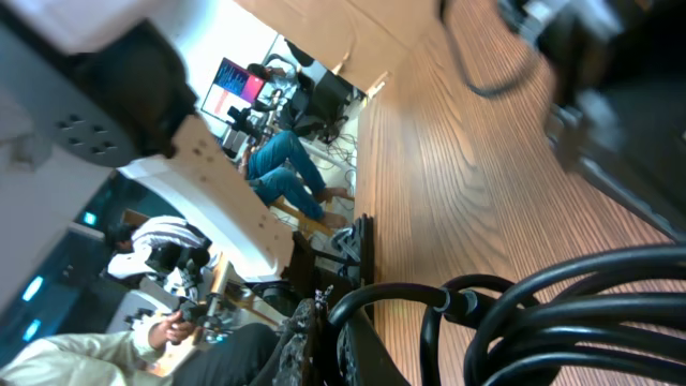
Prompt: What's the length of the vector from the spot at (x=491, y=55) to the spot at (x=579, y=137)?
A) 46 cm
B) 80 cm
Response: A

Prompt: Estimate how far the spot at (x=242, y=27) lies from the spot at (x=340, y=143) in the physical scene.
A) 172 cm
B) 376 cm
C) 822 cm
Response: A

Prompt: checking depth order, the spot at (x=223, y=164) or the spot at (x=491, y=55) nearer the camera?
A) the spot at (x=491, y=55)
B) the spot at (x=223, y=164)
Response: B

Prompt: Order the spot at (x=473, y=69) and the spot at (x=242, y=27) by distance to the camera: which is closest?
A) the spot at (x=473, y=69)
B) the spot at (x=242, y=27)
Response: A

